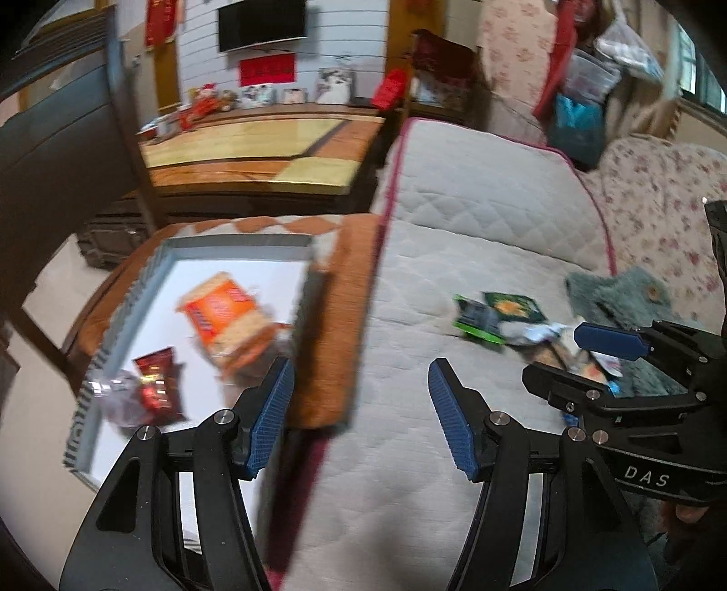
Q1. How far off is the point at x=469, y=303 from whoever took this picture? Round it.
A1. Roughly 31 cm.

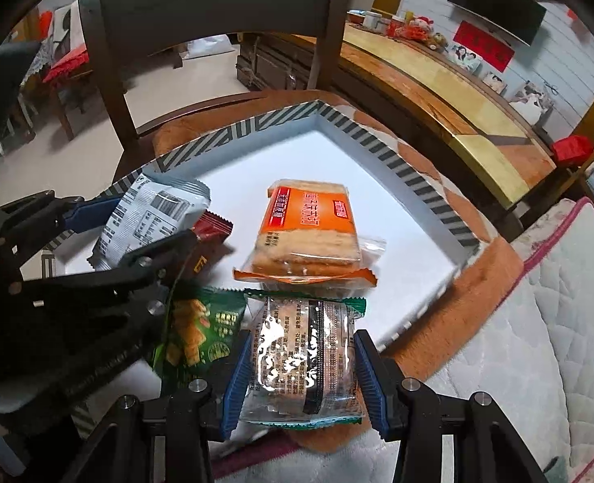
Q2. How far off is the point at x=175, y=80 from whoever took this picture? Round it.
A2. Roughly 128 cm.

